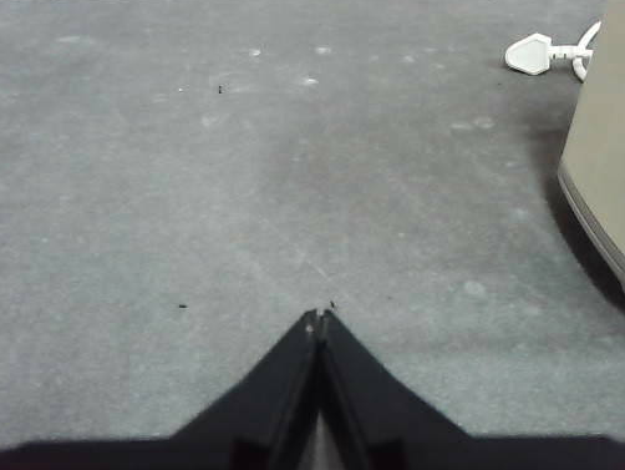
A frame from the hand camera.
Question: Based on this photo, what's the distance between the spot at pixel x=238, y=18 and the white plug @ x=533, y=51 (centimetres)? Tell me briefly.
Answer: Straight line: 30.8 cm.

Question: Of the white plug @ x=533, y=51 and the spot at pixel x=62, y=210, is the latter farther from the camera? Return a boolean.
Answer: false

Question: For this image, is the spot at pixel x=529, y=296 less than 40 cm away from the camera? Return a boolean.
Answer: true

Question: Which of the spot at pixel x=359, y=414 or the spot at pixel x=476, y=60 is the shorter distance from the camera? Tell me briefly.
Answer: The spot at pixel x=359, y=414, it seems.

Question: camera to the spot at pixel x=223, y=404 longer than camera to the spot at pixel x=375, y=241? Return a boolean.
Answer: false

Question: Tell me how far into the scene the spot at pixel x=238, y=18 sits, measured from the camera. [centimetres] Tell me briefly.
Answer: It's roughly 60.7 cm from the lens.

